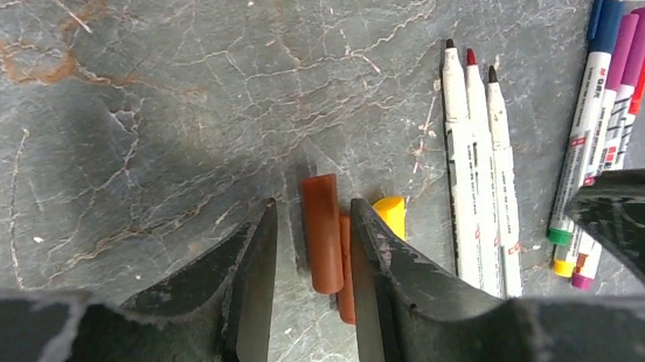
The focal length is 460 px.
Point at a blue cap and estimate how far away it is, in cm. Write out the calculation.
Pixel: (607, 15)
Opposite edges: (590, 20), (618, 27)
Span in pixels = √((618 − 590)² + (27 − 20)²) = 29 px
Real span ≈ 1.3 cm
Distance = focal length × real span ÷ span in pixels = 460 × 1.3 ÷ 29 = 20.6 cm
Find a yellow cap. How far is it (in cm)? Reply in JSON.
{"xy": [390, 208], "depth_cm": 16.6}
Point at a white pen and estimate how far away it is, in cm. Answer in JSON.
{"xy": [458, 130], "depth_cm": 18.3}
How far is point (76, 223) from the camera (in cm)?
12.4
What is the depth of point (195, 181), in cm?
13.9
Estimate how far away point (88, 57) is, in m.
0.120
